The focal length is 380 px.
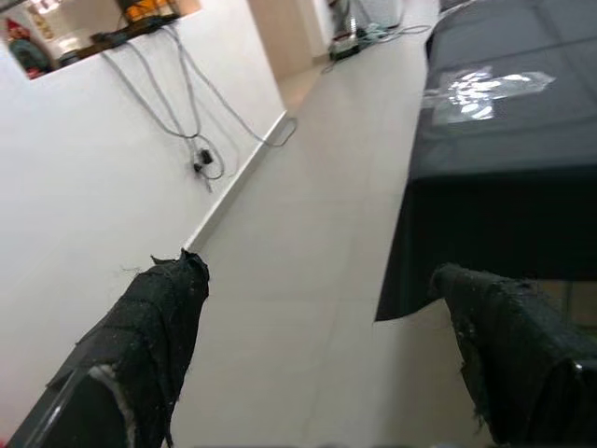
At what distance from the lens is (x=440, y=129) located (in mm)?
373

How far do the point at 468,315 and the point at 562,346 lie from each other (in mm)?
27

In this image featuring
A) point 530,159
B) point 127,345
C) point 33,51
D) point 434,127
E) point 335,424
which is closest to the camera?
point 127,345

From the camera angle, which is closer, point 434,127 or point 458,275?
point 458,275

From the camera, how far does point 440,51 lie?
551 millimetres

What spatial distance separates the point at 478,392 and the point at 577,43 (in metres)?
0.50

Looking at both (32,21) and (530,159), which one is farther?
(32,21)

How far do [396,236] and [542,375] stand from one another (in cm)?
27.7

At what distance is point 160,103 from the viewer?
1.41m

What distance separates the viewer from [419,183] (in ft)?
1.05

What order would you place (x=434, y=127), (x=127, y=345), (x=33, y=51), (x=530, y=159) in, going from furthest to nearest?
(x=33, y=51), (x=434, y=127), (x=530, y=159), (x=127, y=345)

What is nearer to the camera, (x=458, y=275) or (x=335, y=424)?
(x=458, y=275)

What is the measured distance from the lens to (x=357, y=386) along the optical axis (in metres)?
0.88

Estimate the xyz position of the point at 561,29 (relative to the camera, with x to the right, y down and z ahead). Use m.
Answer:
(0.325, -0.243, 0.479)

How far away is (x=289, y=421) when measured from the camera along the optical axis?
86.4cm

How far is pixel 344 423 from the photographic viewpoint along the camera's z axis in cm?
82.4

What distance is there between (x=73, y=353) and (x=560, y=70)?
1.574 feet

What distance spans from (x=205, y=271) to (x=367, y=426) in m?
0.83

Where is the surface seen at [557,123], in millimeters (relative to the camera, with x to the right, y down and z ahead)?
(214, -83, 319)

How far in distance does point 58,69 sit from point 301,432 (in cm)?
114.3

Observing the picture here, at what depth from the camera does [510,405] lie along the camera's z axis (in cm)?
7.3

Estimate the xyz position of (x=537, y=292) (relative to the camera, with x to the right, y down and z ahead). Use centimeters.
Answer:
(4.6, 1.4, 7.5)

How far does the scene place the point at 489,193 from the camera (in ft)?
0.96
